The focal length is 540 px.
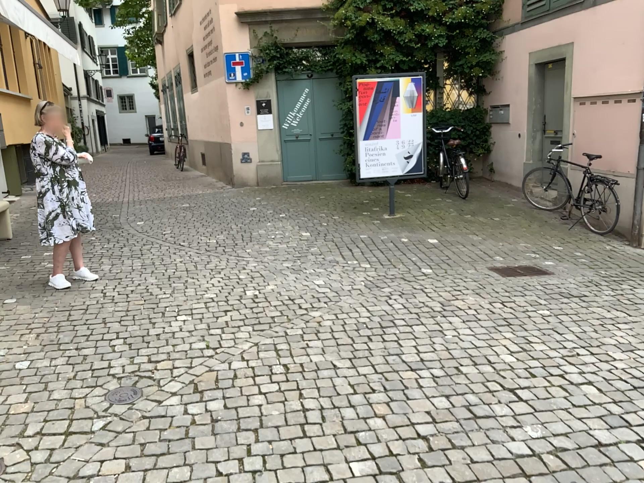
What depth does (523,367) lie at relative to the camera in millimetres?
3215

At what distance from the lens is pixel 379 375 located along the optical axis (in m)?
3.12

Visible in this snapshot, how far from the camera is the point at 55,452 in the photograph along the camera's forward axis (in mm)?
2387

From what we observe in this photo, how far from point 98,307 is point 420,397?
105 inches

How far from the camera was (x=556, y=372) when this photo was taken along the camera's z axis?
316 cm

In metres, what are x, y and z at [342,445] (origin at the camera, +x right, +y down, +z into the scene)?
(0.12, 0.92, 2.44)

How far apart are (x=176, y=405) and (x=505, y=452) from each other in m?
1.63

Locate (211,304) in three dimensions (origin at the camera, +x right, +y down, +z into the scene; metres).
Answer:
(-0.85, 0.50, 4.33)

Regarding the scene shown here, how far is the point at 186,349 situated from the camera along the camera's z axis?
11.4 ft

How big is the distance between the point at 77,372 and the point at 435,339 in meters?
2.25

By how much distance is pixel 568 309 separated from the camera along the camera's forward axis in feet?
13.9

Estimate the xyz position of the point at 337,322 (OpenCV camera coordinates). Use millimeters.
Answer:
(151, 590, 3953)

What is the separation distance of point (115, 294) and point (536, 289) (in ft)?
11.9

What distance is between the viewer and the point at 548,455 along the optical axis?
2.38m

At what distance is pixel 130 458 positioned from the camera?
2352mm

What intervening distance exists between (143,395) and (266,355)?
805mm

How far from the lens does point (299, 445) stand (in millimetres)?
2438
